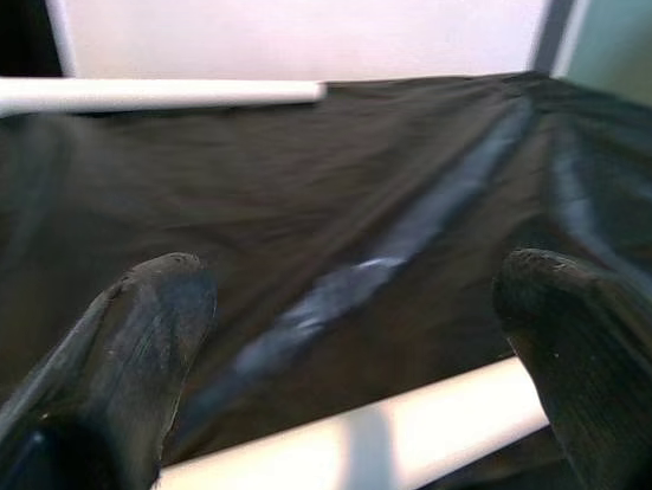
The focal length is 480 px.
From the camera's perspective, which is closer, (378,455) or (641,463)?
(641,463)

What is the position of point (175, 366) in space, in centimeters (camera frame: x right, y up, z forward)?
(-2.6, -2.1, 8.2)

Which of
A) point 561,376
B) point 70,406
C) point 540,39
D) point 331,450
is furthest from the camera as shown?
point 540,39

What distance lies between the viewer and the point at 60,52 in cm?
60.6

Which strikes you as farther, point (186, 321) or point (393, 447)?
point (393, 447)

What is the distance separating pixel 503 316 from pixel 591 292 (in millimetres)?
28

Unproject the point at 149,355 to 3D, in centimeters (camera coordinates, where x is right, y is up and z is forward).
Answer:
(-2.6, -1.6, 7.1)

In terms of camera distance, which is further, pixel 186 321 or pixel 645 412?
pixel 186 321

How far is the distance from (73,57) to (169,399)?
2.184 feet

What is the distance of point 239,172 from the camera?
390 millimetres

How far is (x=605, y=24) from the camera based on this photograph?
2.945 ft

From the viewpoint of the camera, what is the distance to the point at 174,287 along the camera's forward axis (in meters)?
0.082

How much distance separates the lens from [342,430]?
0.544 feet

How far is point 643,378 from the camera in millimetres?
62

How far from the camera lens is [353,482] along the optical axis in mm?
154

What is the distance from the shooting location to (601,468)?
0.231 feet

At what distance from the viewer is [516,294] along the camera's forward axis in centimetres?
9.4

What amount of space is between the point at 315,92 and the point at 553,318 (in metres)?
0.484

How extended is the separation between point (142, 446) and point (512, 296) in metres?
0.071

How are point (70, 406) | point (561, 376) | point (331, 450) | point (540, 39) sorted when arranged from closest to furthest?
point (70, 406) → point (561, 376) → point (331, 450) → point (540, 39)

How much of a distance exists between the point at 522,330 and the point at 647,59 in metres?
1.008

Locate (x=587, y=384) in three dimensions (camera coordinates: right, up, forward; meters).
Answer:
(0.040, -0.021, 0.073)
